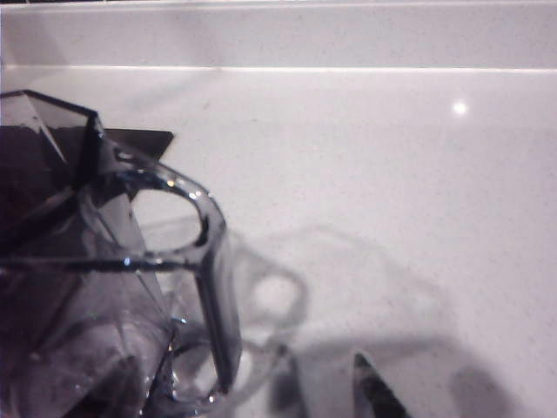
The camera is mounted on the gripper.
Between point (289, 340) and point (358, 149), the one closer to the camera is point (289, 340).
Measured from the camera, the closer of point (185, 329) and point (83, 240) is point (83, 240).
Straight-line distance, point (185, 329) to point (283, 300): 1.7 in.
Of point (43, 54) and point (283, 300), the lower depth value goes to point (283, 300).
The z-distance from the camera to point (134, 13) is 13.5 in.
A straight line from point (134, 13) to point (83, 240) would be 12.8 in long.
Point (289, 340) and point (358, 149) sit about 5.6 in from each other.
